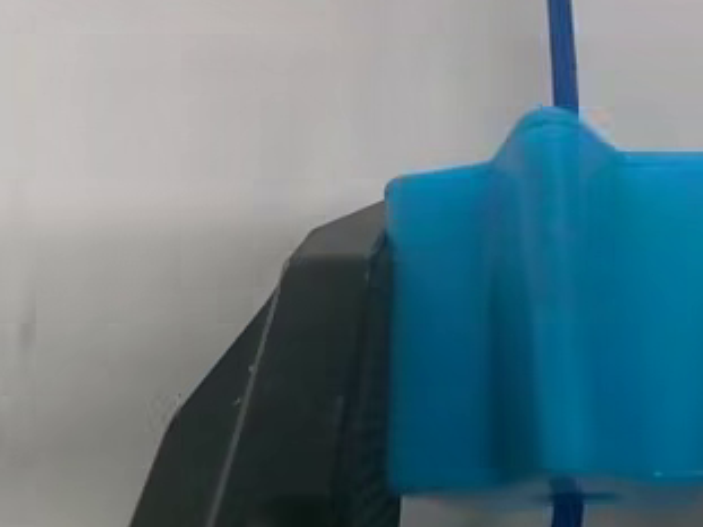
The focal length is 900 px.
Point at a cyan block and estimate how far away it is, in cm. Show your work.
Pixel: (568, 329)
Endpoints: (561, 110), (579, 488)
Apparent span = sqrt((579 - 561)^2 + (488 - 110)^2) = 378 px
Real span ≈ 3.1 cm
Depth = focal length * real span / apparent span = 900 * 3.1 / 378 = 7.4 cm
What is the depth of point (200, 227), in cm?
11.0
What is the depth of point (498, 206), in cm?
7.9
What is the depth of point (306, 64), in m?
0.117
